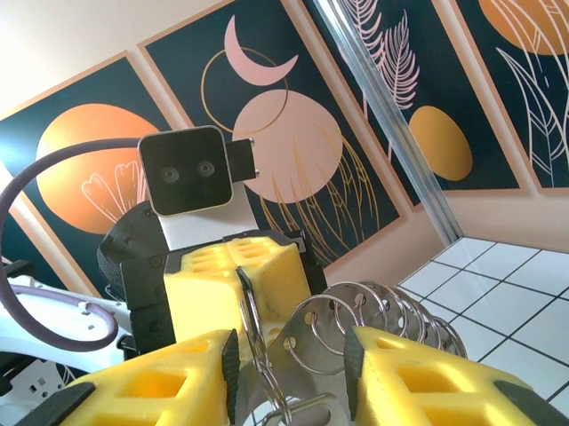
How far from the camera would you say the point at [494, 116] is? Answer in millimeters. Number only. -> 589
How far from the camera would you say the point at [440, 212] is? Answer in millimeters. Number only. -> 854
How far from the camera would you say the point at [396, 96] is? Answer in millimeters. Number only. -> 789
How far from the camera would you say the point at [275, 297] is? Answer in millimeters. Number only. -> 110
How far from the camera would you say the point at [262, 59] is? Answer in millimeters. Number only. -> 764
